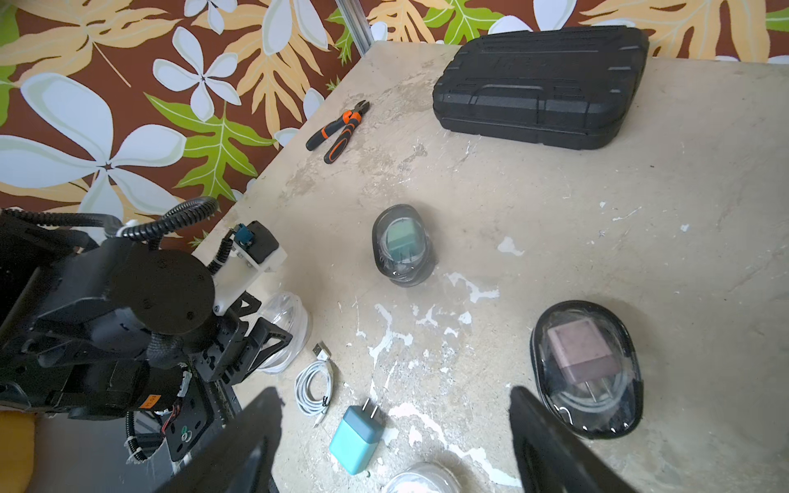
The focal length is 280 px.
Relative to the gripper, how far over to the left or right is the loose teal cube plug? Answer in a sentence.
The sideways correction needed to align the end effector with the loose teal cube plug is 0.042 m left.
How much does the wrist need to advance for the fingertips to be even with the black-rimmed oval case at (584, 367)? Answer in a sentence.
Looking down the gripper's axis, the fingertips are behind the black-rimmed oval case by 0.108 m.
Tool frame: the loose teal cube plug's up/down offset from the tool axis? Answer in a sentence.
In the wrist view, the vertical jog that puts the tool tip in line with the loose teal cube plug is 0.208 m down.
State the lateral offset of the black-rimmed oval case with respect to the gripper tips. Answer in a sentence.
For the fingers to line up with the black-rimmed oval case, the hand should shift 0.163 m right.
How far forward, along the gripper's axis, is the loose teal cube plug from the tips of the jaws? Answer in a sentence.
The gripper's remaining advance to be level with the loose teal cube plug is 0.110 m.
